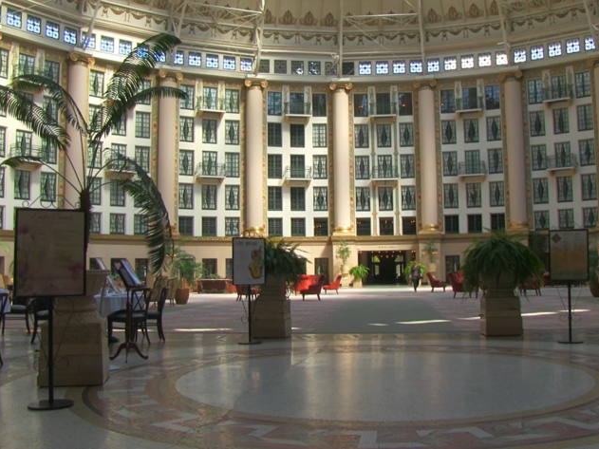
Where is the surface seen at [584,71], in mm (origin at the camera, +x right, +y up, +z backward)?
(20055, 10772, -42543)

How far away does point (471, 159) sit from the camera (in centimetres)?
4542

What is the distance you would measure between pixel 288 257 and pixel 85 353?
506cm

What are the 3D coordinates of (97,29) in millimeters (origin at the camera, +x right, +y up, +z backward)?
(-13714, 13235, -43014)

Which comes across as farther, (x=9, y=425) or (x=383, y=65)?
(x=383, y=65)

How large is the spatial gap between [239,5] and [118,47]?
9.71 m

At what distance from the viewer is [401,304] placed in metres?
22.5

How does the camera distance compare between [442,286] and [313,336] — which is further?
[442,286]

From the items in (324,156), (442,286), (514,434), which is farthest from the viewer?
(324,156)

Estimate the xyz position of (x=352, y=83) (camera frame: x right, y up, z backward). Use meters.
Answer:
(4.05, 10.75, -46.91)

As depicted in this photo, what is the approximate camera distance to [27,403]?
247 inches

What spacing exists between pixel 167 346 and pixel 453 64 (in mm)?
40820

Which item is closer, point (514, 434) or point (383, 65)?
point (514, 434)

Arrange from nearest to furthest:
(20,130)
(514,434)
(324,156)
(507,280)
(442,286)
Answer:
(514,434) → (507,280) → (442,286) → (20,130) → (324,156)

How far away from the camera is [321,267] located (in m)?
46.0

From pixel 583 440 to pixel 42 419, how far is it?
4.51 m

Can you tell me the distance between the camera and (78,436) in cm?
502

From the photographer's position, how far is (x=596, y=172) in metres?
41.9

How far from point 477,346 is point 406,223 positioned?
37.2 m

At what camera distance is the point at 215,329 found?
45.4ft

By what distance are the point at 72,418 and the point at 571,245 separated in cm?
840

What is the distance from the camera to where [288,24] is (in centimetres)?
4745

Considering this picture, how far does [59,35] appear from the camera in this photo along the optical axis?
41534mm
